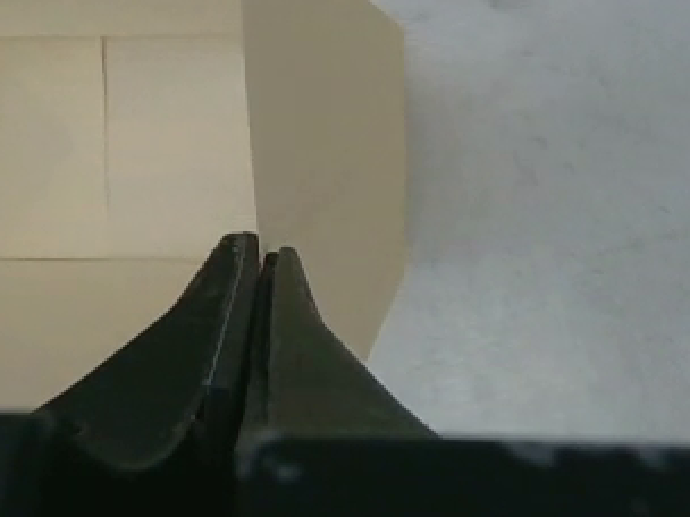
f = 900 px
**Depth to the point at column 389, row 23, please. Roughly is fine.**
0.41 metres

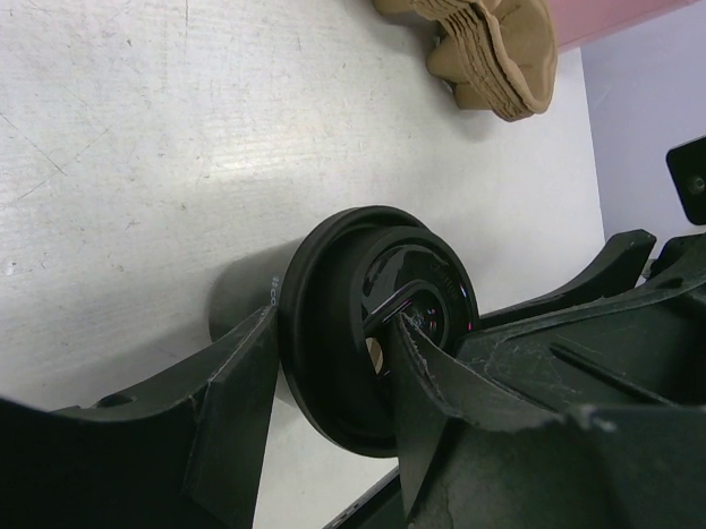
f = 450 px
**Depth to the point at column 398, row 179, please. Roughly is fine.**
0.32 metres

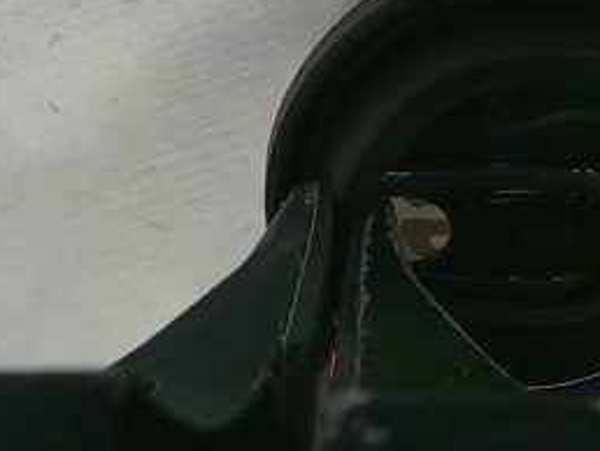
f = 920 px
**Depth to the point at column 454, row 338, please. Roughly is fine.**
0.09 metres

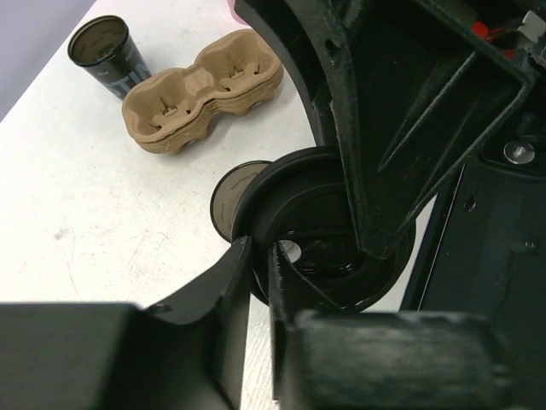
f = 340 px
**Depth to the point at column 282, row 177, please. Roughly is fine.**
0.15 metres

